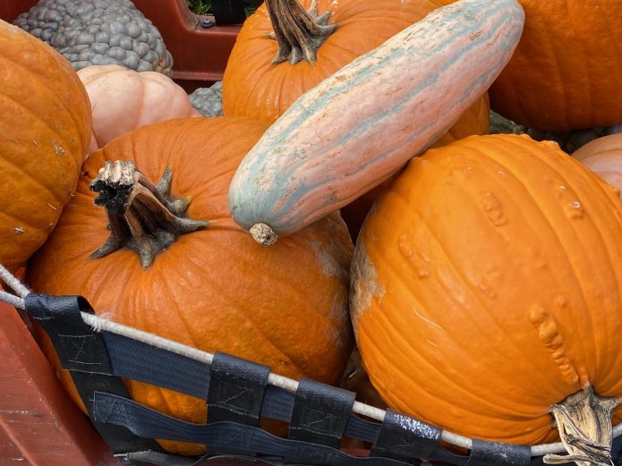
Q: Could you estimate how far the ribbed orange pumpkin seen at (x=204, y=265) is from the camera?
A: Around 105.8 centimetres.
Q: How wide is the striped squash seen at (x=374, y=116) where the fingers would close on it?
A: I'd put it at 11.3 centimetres.
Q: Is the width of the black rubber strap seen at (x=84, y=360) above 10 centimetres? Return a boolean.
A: False
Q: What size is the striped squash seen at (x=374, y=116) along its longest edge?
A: I'd guess 36.0 centimetres.
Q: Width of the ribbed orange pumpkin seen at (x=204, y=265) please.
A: roughly 33.1 centimetres
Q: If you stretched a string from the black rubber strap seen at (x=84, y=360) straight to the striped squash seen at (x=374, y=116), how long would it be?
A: Straight line: 37.8 centimetres.
